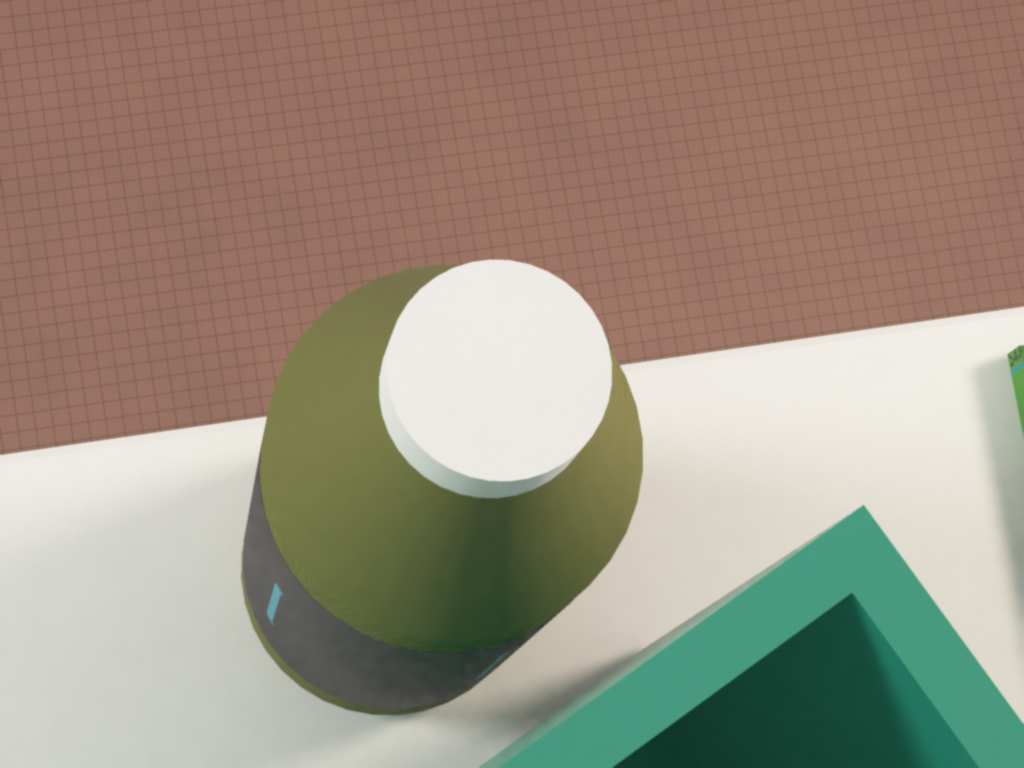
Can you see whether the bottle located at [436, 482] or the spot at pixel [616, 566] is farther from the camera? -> The spot at pixel [616, 566].
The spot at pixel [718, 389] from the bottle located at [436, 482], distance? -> 193 millimetres.
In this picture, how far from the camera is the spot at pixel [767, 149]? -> 1315 millimetres.
